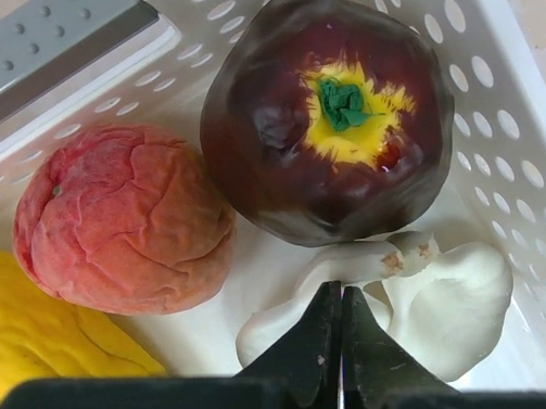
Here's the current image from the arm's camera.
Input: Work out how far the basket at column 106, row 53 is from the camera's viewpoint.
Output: Roughly 10.6 centimeters
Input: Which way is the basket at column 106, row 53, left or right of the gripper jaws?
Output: Left
